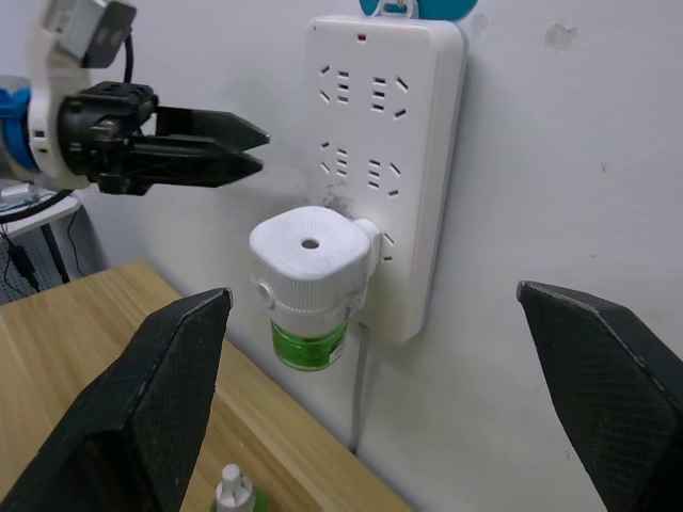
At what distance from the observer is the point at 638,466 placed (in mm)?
64

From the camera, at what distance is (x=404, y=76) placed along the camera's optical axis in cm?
18.1

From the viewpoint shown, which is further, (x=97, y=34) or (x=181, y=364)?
(x=97, y=34)

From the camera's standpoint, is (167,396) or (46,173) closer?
(167,396)

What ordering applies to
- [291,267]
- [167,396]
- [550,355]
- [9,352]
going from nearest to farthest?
1. [167,396]
2. [550,355]
3. [291,267]
4. [9,352]

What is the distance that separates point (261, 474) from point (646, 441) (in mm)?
371

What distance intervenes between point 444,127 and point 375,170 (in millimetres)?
41

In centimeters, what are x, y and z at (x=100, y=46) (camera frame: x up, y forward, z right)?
(12.0, 23.9, -14.0)

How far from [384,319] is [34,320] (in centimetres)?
51.8

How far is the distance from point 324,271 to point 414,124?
0.077 metres

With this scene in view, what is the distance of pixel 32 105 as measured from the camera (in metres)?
0.229

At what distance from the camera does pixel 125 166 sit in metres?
0.243

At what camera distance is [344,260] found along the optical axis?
19.1 cm

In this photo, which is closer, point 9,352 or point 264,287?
point 264,287

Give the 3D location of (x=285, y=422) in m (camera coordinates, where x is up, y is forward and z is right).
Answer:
(-0.168, 0.415, -0.057)

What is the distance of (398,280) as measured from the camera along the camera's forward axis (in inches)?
9.25

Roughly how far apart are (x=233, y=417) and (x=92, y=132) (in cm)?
30.0

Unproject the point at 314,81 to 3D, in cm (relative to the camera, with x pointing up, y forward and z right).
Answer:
(9.0, 21.7, -1.5)

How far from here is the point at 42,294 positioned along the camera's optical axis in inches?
23.19

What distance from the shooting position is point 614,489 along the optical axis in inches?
2.75

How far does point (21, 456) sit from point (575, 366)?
49.2cm

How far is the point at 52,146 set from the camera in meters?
0.237

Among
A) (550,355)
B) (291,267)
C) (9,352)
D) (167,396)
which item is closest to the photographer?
(167,396)
